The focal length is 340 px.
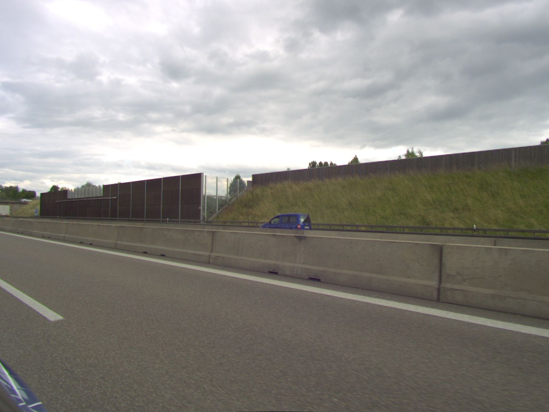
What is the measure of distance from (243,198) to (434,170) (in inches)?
1044

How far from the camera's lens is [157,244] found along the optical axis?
37.4 feet

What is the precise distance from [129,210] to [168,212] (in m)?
12.7

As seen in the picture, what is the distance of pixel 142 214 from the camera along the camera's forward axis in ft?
181

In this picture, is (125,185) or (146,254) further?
(125,185)

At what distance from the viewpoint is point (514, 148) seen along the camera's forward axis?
31.3 meters

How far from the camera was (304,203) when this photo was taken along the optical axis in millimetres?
41991

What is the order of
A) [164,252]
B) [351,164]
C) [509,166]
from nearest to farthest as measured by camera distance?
[164,252]
[509,166]
[351,164]

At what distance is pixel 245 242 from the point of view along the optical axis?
853 centimetres

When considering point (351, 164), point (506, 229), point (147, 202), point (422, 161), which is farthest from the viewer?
point (147, 202)

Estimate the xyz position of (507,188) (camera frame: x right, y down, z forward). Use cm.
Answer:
(1987, -142, 2890)

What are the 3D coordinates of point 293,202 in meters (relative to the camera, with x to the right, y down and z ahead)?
(2.39, -0.44, 43.48)

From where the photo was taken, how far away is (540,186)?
2764 centimetres

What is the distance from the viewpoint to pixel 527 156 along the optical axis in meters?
30.6

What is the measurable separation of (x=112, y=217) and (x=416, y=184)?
172 ft

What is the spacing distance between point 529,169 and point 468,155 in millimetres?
5603

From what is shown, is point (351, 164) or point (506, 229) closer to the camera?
point (506, 229)

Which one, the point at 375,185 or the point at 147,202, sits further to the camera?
the point at 147,202

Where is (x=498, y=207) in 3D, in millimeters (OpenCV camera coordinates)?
(18110, 158, 27459)

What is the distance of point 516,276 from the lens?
4.79 meters

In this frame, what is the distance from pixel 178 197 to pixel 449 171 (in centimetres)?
3435

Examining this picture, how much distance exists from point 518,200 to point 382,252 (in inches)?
1080

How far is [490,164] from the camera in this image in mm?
32527
